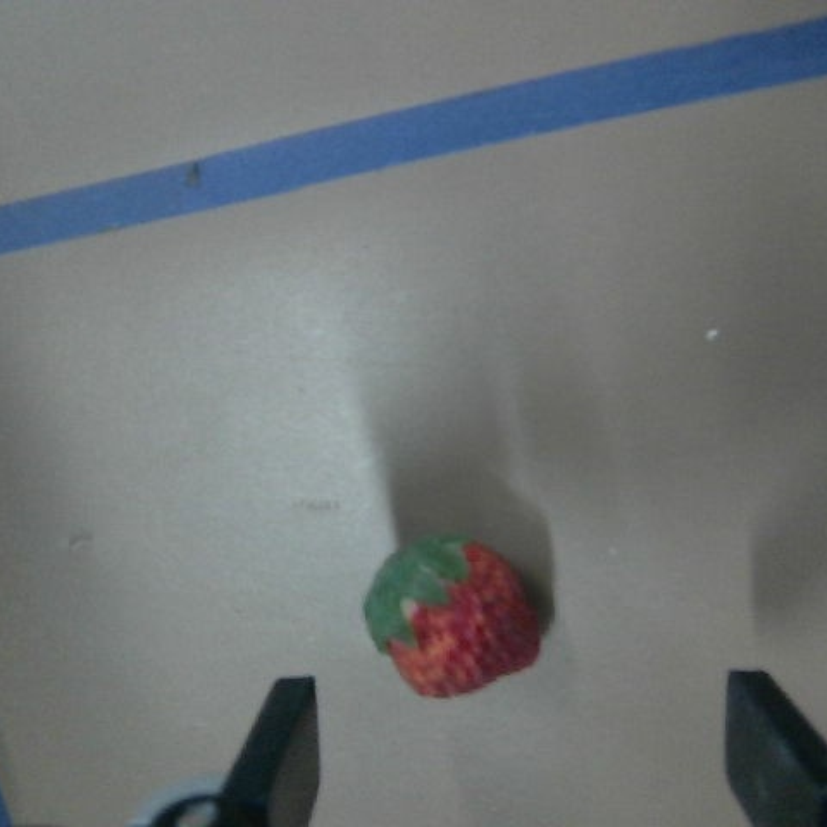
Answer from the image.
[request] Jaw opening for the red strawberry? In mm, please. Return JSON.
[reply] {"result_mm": 32}
